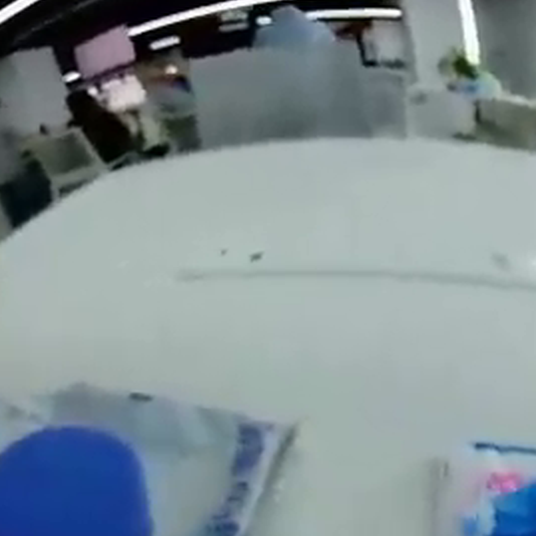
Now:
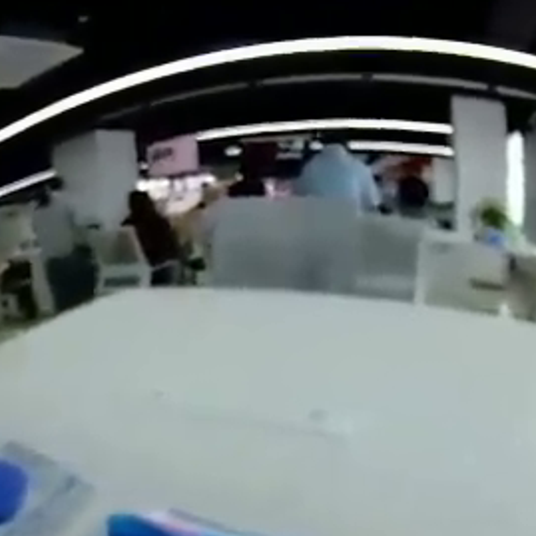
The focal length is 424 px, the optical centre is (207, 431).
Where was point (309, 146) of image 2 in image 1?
[251, 18]
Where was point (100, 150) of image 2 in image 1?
[21, 74]
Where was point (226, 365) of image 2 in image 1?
[323, 212]
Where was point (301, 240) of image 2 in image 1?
[302, 89]
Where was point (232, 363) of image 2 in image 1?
[327, 210]
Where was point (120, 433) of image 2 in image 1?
[242, 322]
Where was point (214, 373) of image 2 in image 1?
[315, 223]
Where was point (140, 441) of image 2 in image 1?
[289, 328]
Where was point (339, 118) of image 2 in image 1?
out of view
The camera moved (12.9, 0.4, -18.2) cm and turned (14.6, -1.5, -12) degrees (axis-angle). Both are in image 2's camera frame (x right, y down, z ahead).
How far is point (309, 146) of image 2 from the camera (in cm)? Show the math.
In image 1: (251, 18)
Lens distortion: too large to triangulate
Depth by eye ≈ 263.9 cm
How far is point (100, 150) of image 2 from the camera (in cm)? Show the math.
In image 1: (21, 74)
Lens distortion: too large to triangulate
Depth by eye ≈ 460.9 cm
